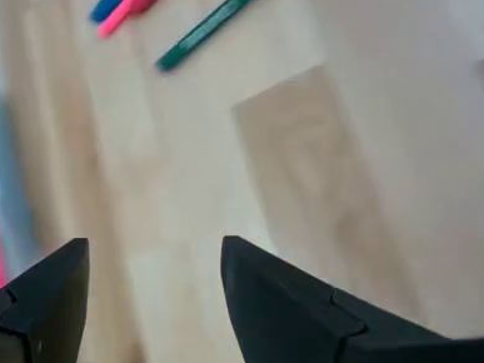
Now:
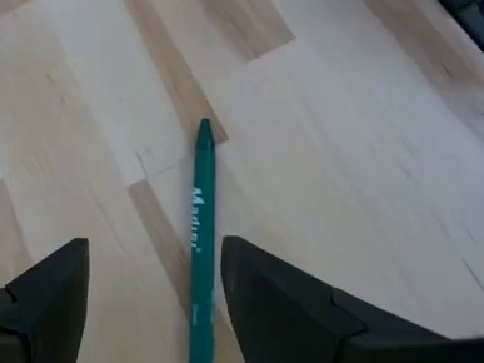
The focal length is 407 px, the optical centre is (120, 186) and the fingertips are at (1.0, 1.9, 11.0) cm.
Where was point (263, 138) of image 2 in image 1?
out of view
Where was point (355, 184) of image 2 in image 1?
out of view
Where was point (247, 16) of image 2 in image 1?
out of view
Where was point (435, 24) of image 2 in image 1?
out of view
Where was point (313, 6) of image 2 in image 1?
out of view
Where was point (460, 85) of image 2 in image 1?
out of view
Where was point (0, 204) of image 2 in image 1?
[321, 90]
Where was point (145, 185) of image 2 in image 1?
out of view
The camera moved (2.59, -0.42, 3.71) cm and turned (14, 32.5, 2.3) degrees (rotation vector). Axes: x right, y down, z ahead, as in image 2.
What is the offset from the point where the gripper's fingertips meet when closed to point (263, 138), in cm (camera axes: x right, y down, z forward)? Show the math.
Match in image 1: out of view, so can't triangulate
Depth ≈ 15.4 cm
Right of the camera = (x − centre x) × depth ÷ focal length = (263 − 120) × 15.4 ÷ 407 = 5.4 cm
Down from the camera = (y − centre y) × depth ÷ focal length = (138 − 186) × 15.4 ÷ 407 = -1.8 cm
Offset = (right, down, depth) − fingertips = (5.4, -1.8, 15.4) − (1.0, 1.9, 11.0) = (4.4, -3.7, 4.4) cm
Is that point where the fingertips would close? no
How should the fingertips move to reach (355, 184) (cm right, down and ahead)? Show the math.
Match in image 1: out of view, so can't triangulate
Depth ≈ 14.4 cm
Right of the camera = (x − centre x) × depth ÷ focal length = (355 − 120) × 14.4 ÷ 407 = 8.3 cm
Down from the camera = (y − centre y) × depth ÷ focal length = (184 − 186) × 14.4 ÷ 407 = -0.1 cm
Offset = (right, down, depth) − fingertips = (8.3, -0.1, 14.4) − (1.0, 1.9, 11.0) = (7.3, -2.0, 3.4) cm
Is that point where the fingertips would close? no
